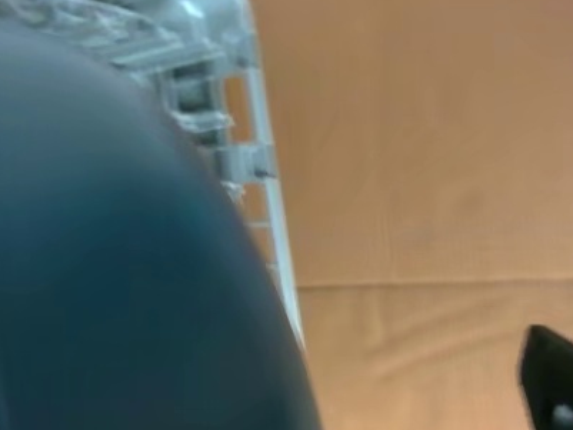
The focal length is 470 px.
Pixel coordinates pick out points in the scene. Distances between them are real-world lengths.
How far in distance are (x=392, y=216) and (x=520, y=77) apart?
0.184 meters

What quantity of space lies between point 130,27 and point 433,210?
32.8cm

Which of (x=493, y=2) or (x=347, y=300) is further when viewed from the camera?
(x=347, y=300)

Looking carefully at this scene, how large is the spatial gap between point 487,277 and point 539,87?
0.191 metres

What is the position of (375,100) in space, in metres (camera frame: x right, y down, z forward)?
(0.094, -0.121, 0.484)

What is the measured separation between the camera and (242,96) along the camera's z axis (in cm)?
40.0

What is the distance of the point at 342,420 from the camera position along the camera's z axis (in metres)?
0.543

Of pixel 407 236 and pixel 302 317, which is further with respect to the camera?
pixel 302 317

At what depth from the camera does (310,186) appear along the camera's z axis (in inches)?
20.60

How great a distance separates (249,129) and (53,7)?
17.3cm

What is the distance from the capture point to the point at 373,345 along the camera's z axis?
1.697 feet

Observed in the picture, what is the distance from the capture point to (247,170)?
0.410m

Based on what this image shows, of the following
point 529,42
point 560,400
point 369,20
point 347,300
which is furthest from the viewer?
point 347,300

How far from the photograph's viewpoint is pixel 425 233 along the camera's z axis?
1.576 feet

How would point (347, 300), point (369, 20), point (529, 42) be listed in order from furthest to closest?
point (347, 300) > point (369, 20) > point (529, 42)

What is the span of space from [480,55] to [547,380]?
0.422 metres

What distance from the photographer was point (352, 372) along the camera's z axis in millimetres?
531

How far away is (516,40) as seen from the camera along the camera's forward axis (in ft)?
1.391

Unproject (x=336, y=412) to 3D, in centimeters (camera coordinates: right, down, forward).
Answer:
(5.9, 22.9, 54.5)

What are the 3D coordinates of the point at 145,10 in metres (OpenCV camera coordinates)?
(-0.108, -0.157, 0.353)

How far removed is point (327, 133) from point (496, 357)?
0.960ft

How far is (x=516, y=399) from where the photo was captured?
0.465m

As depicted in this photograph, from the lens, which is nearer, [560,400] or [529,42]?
[560,400]
